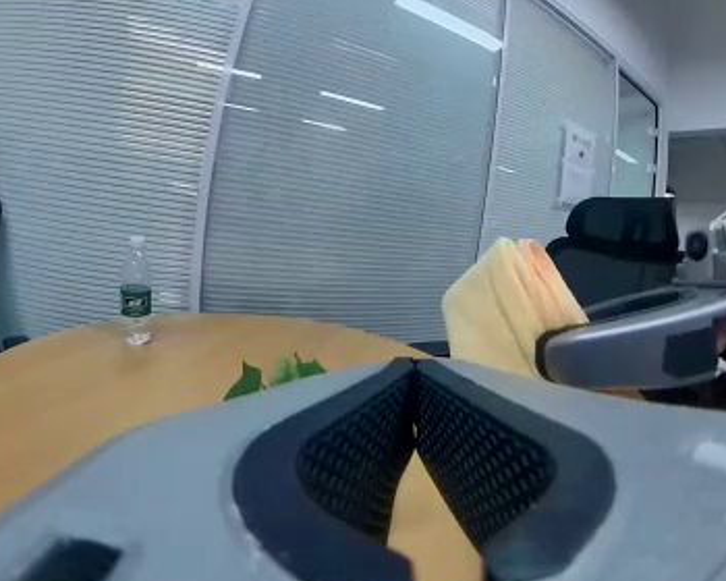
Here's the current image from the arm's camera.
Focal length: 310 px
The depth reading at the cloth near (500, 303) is 6.0 inches.
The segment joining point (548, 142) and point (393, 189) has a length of 37.5 inches.
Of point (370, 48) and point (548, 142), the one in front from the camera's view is point (370, 48).
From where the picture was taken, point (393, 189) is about 43.9 inches away.
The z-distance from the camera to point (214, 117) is 33.4 inches.
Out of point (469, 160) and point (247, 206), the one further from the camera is point (469, 160).
